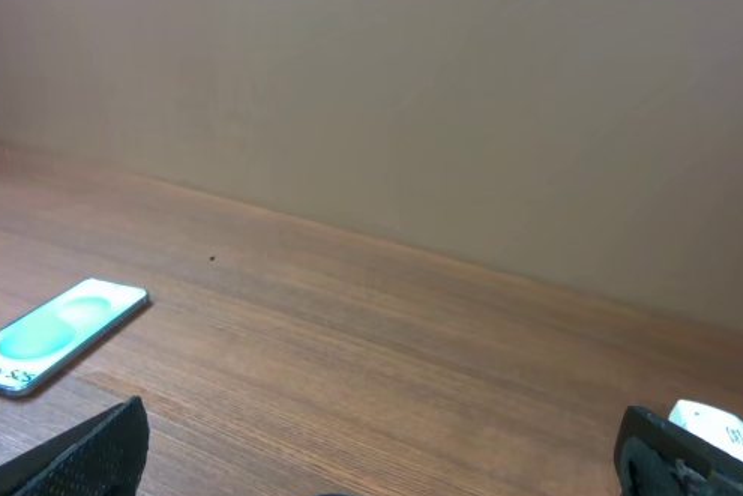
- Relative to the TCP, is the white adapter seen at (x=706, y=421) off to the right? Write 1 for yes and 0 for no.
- 1
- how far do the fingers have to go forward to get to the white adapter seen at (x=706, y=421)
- The forward distance from the fingertips along the approach axis to the white adapter seen at (x=706, y=421) is 8.4 in.
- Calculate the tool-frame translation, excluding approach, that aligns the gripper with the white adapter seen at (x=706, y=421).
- The sideways and vertical offset from the gripper's axis to the white adapter seen at (x=706, y=421) is 9.7 in to the right and 8.0 in down.
